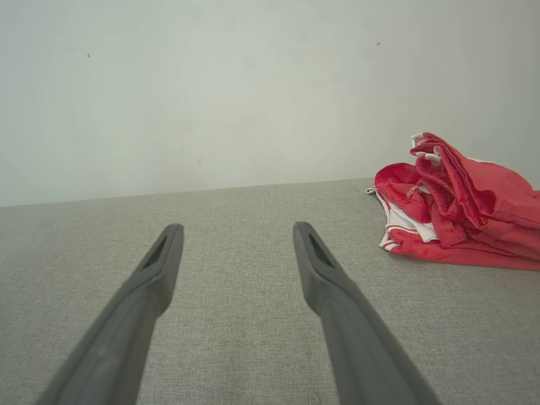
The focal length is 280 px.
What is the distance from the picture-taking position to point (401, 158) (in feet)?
2.132

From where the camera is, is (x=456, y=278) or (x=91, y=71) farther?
(x=91, y=71)

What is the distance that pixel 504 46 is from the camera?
0.560m

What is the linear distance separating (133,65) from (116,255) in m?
0.443

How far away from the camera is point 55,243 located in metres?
0.333

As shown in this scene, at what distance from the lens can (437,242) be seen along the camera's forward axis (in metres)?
0.291

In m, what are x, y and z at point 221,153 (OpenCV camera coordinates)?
(-0.113, -0.112, 0.639)

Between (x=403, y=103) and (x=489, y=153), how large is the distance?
239mm

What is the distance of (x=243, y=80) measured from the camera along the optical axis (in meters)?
0.578

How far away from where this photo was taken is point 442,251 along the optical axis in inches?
10.77

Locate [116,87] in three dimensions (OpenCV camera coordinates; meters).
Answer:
(-0.328, -0.246, 0.577)

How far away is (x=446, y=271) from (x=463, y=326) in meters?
0.062

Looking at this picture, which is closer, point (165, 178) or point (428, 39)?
point (428, 39)

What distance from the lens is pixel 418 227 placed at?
12.24 inches

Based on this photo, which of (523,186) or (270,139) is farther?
(270,139)

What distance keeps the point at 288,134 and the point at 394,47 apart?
0.831 ft

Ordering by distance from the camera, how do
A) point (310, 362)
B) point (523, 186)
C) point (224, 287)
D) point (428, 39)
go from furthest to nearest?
point (428, 39)
point (523, 186)
point (224, 287)
point (310, 362)

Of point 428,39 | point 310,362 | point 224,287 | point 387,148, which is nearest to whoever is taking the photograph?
point 310,362

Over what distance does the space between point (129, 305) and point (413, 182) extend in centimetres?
38.2

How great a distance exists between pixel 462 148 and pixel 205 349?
686 mm

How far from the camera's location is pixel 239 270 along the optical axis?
273mm

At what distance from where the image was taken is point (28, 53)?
0.543 metres

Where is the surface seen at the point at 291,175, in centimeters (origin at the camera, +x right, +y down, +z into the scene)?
(4.9, -6.4, 66.4)
